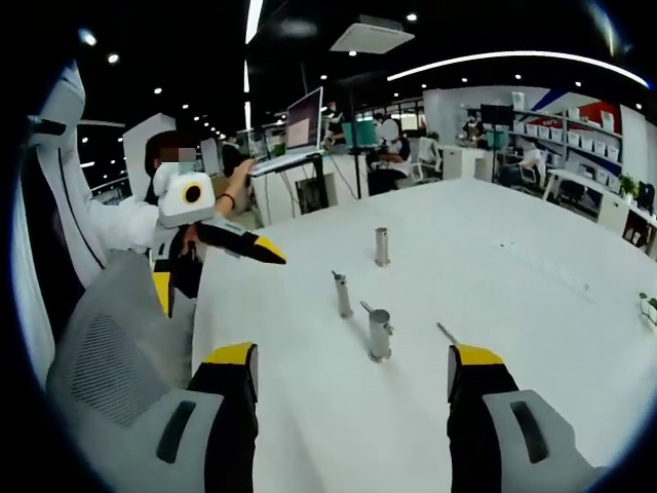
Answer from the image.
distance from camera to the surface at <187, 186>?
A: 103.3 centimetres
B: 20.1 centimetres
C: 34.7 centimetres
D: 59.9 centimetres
B
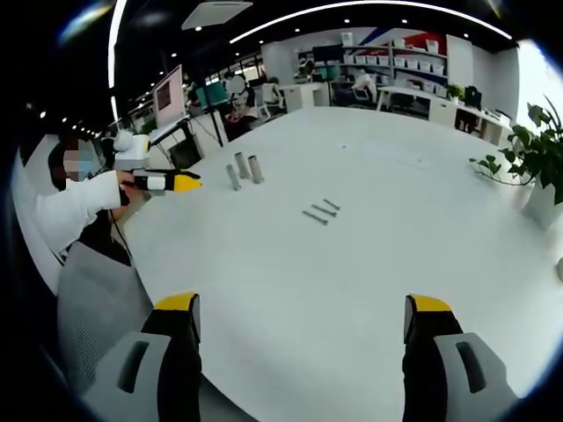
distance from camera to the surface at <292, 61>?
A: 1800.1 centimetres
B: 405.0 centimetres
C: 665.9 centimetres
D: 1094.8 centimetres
B
